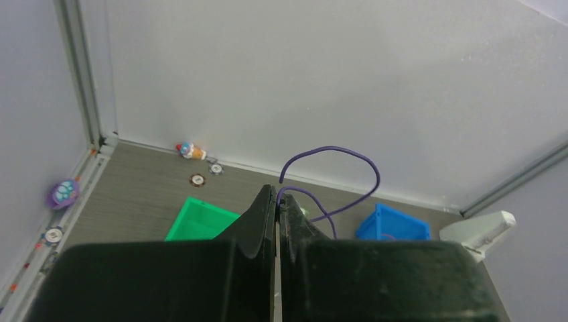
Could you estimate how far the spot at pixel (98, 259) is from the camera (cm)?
3.3 cm.
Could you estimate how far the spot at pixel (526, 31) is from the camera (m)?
0.557 m.
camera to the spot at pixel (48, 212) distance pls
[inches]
23.3 in.
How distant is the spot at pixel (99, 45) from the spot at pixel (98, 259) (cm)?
68.5 cm.
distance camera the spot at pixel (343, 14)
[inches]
20.9 in.
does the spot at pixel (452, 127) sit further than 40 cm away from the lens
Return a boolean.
True
